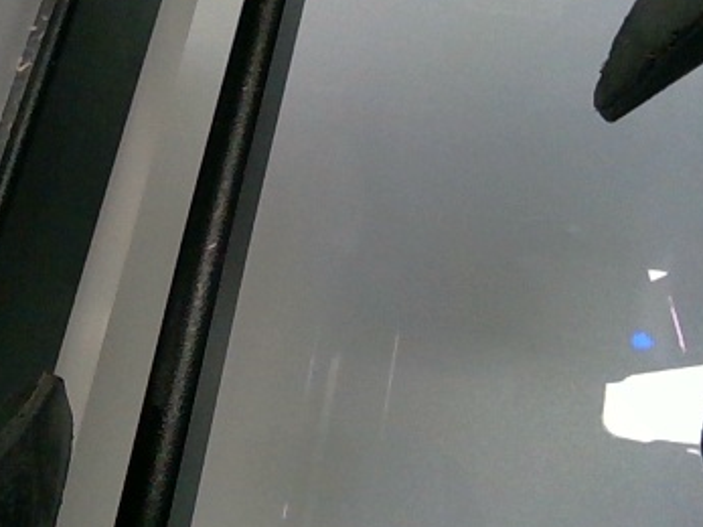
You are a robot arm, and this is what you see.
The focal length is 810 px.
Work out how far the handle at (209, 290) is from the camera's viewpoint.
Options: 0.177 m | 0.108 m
0.108 m

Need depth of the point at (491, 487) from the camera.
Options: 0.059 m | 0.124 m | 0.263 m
0.263 m

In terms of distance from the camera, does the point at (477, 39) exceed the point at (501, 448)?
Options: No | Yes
Yes

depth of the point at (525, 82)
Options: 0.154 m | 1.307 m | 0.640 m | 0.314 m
0.314 m

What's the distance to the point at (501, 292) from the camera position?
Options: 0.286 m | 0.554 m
0.286 m

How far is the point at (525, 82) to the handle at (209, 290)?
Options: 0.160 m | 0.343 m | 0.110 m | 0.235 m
0.235 m

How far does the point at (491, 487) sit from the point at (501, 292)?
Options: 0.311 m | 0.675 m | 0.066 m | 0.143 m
0.066 m

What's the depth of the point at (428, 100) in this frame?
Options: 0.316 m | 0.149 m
0.316 m

